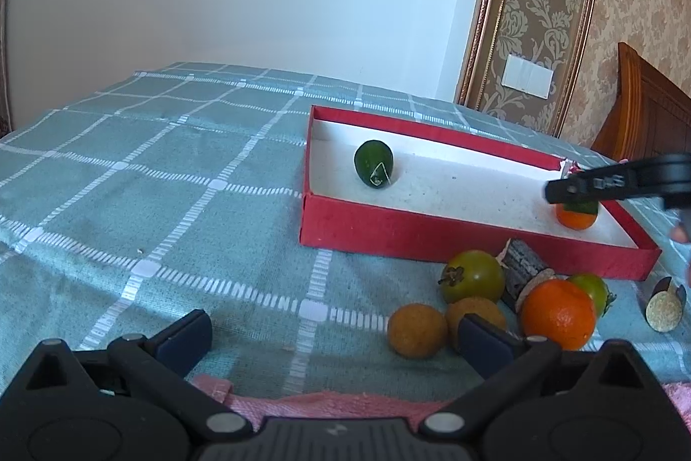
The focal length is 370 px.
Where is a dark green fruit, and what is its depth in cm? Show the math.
Pixel: (372, 157)
Endpoints: (354, 164), (393, 164)
Size in pixels = 393 − 354 = 39 px
True size ≈ 3.0 cm
Distance = focal length × true size ÷ size in pixels = 370 × 3.0 ÷ 39 = 28.5 cm
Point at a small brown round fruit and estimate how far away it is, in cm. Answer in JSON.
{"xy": [416, 327], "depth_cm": 15.1}
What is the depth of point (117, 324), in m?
0.139
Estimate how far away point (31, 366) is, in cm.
6.5
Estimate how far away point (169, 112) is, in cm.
37.1
